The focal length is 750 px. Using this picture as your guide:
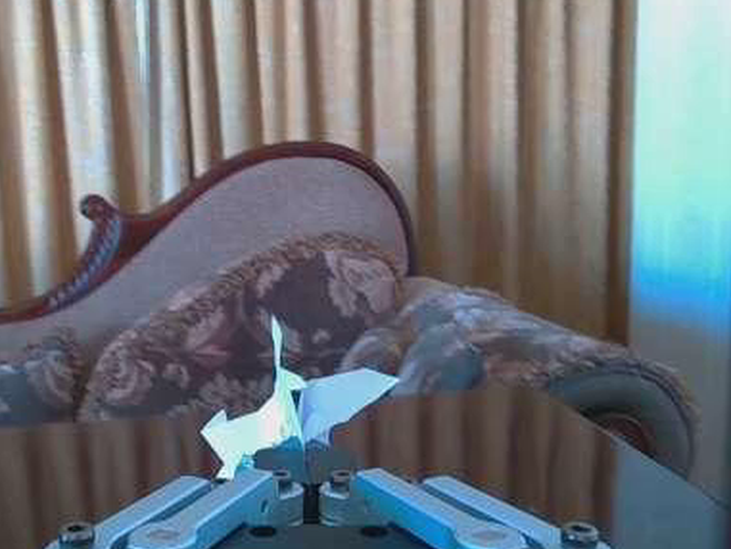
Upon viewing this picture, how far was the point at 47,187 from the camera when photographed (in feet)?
7.273

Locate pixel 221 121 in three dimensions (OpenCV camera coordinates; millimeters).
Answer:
(-460, -488, 2370)

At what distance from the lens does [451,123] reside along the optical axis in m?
2.577

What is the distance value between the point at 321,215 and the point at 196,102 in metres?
0.753

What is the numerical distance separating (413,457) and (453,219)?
2065mm

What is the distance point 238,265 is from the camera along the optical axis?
165.1cm

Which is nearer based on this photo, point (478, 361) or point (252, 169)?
point (478, 361)

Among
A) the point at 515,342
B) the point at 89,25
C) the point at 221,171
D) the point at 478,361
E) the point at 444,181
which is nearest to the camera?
the point at 478,361

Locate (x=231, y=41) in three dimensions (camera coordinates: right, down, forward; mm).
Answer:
(-423, -737, 2343)

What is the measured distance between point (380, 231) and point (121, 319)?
672 mm

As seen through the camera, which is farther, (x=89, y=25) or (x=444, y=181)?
(x=444, y=181)

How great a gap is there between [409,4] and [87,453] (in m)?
2.173

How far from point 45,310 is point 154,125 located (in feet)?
2.527

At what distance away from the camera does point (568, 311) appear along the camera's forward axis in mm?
2770

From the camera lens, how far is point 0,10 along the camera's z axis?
210.9 cm

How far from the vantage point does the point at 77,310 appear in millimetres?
1757

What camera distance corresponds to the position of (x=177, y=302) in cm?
163.8

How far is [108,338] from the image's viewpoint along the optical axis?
5.559 feet

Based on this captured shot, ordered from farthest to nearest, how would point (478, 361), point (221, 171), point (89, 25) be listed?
point (89, 25), point (221, 171), point (478, 361)

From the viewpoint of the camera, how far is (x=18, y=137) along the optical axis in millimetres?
2174

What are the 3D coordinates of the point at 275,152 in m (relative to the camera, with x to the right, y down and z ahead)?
(-0.228, -0.307, 1.884)

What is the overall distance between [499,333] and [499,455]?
76.2 cm

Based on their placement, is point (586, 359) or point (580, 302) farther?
point (580, 302)
